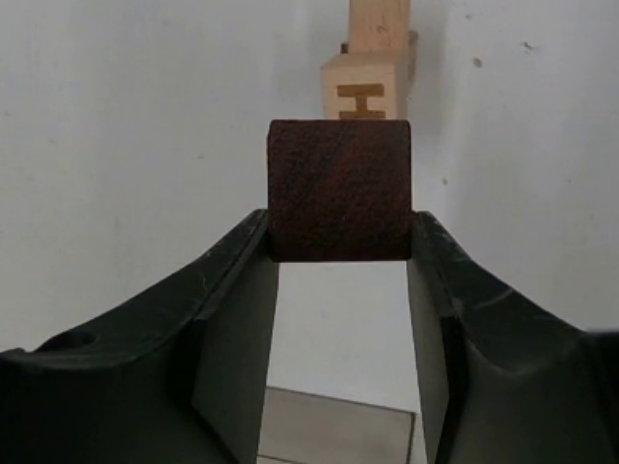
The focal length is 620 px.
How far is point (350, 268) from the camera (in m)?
0.381
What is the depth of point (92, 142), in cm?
38.5
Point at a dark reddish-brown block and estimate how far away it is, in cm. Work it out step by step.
Pixel: (341, 195)
Opposite edges: (268, 190), (410, 190)
Span in the image = 410 - 268 = 142 px
Actual span ~ 2.9 cm
Depth = focal length * actual span / span in the image = 620 * 2.9 / 142 = 12.7 cm
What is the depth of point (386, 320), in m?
0.389
